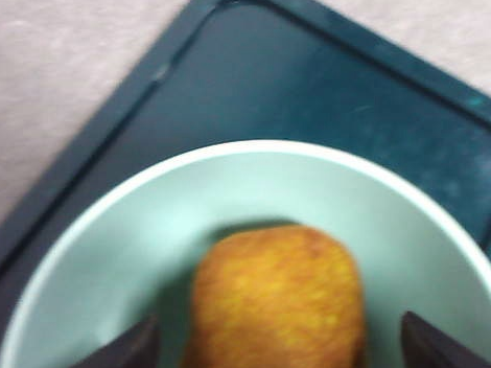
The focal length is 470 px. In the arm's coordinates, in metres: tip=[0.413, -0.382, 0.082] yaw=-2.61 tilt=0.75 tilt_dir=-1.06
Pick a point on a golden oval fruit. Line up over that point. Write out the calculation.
Golden oval fruit: at (276, 360)
Where the gripper would land: (285, 327)
Gap right in the picture ≈ -0.003 m
Gap up in the picture ≈ -0.009 m
Picture right, in the arm's axes = (cos(yaw), sin(yaw)) = (cos(-2.61), sin(-2.61)) = (-0.862, -0.507)
Picture up, in the arm's axes = (-sin(yaw), cos(yaw)) = (0.507, -0.862)
Move = gap right × picture right + gap up × picture up = -0.003 × (-0.862, -0.507) + (-0.009) × (0.507, -0.862) = (-0.002, 0.009) m
New position = tip + move = (0.413, -0.382) + (-0.002, 0.009) = (0.411, -0.373) m
Distance to move = √((-0.002)² + 0.009²) = 0.009 m
Lined up already (within 0.02 m)? 0.009 < 0.02, so yes
